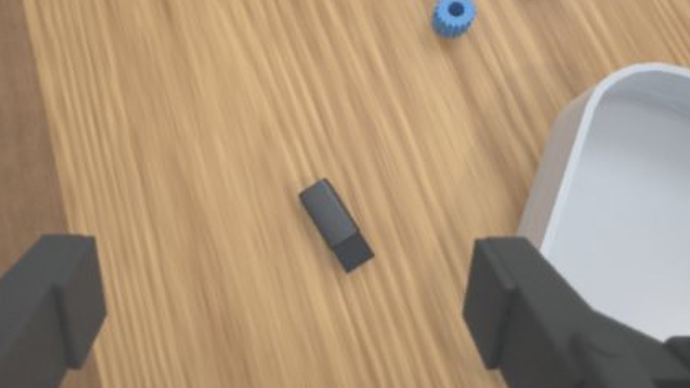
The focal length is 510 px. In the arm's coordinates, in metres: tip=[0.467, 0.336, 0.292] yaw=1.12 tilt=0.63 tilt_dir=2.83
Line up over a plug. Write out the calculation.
Plug: pixel (336, 225)
Where the gripper would land if lowered vertically: (322, 267)
Offset right in the image ≈ 0.009 m
Offset up in the image ≈ 0.027 m
Image right, in the arm's axes = (cos(yaw), sin(yaw)) = (cos(1.12), sin(1.12)) = (0.436, 0.900)
Image up, in the arm's axes = (-sin(yaw), cos(yaw)) = (-0.900, 0.436)
Move = offset right × image right + offset up × image up = 0.009 × (0.436, 0.900) + 0.027 × (-0.900, 0.436) = (-0.020, 0.020) m
Target = tip + move = (0.467, 0.336) + (-0.020, 0.020) = (0.447, 0.356) m
Distance to move = √((-0.020)² + 0.020²) = 0.028 m
Lined up before the move (within 0.02 m)? 0.028 ≥ 0.02, so no
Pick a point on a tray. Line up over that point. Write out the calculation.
Tray: pixel (653, 202)
Where the gripper would land if lowered vertically: (322, 267)
Offset right in the image ≈ 0.209 m
Offset up in the image ≈ 0.041 m
Image right, in the arm's axes = (cos(yaw), sin(yaw)) = (cos(1.12), sin(1.12)) = (0.436, 0.900)
Image up, in the arm's axes = (-sin(yaw), cos(yaw)) = (-0.900, 0.436)
Move = offset right × image right + offset up × image up = 0.209 × (0.436, 0.900) + 0.041 × (-0.900, 0.436) = (0.054, 0.206) m
Target = tip + move = (0.467, 0.336) + (0.054, 0.206) = (0.521, 0.542) m
Distance to move = √(0.054² + 0.206²) = 0.213 m
Lined up before the move (within 0.02 m)? 0.213 ≥ 0.02, so no
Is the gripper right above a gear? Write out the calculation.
Gear: pixel (455, 9)
Where the gripper would land if lowered vertically: (322, 267)
Offset right in the image ≈ 0.096 m
Offset up in the image ≈ 0.176 m
Image right, in the arm's axes = (cos(yaw), sin(yaw)) = (cos(1.12), sin(1.12)) = (0.436, 0.900)
Image up, in the arm's axes = (-sin(yaw), cos(yaw)) = (-0.900, 0.436)
Move = offset right × image right + offset up × image up = 0.096 × (0.436, 0.900) + 0.176 × (-0.900, 0.436) = (-0.117, 0.163) m
Target = tip + move = (0.467, 0.336) + (-0.117, 0.163) = (0.350, 0.499) m
Distance to move = √((-0.117)² + 0.163²) = 0.201 m
Lined up (within 0.02 m)? 0.201 ≥ 0.02, so no
